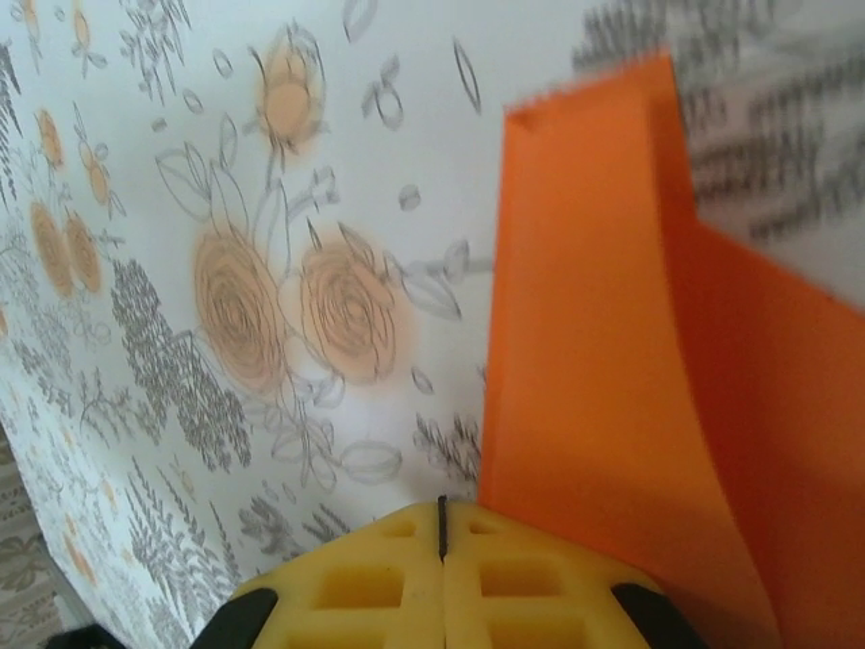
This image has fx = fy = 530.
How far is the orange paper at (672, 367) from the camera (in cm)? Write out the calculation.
True span ≈ 6.1 cm
Opposite edges: (672, 76), (672, 594)
Span in pixels = 594 − 76 = 518 px
Distance = focal length × true span / span in pixels = 530 × 6.1 / 518 = 6.2 cm
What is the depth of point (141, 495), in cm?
23.2
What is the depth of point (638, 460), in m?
0.063
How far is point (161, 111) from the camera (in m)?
0.122
